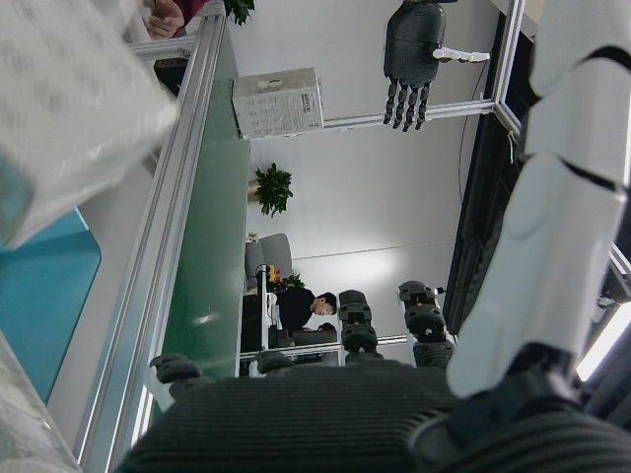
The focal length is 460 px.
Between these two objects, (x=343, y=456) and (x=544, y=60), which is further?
(x=544, y=60)

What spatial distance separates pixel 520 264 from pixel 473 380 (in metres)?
0.03

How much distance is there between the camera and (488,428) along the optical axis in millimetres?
92

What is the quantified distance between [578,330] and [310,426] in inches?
2.30

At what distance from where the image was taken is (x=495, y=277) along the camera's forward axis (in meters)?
0.10

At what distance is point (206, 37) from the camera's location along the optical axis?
3.628 feet

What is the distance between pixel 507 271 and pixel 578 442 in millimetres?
36

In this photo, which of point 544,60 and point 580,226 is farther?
point 544,60

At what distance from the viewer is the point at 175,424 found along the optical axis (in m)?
0.10

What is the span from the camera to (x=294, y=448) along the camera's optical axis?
0.310 ft

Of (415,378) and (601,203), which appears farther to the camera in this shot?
(415,378)

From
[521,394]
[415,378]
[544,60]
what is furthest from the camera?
[544,60]

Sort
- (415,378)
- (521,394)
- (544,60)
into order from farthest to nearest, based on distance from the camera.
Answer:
(544,60) → (415,378) → (521,394)

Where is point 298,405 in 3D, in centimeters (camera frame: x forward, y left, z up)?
(10.4, 0.4, -3.8)

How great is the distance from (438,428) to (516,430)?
0.02m

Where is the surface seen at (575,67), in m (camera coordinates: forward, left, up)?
(0.111, -0.063, 0.042)

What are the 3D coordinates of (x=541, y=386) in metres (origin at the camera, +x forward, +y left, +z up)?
(0.089, -0.044, -0.029)

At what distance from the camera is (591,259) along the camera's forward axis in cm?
9.3

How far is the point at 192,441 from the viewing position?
96mm

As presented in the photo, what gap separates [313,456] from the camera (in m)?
0.10

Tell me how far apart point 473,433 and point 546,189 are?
0.179ft

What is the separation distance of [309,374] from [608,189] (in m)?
0.08

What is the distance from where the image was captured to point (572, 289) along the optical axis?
0.09 metres
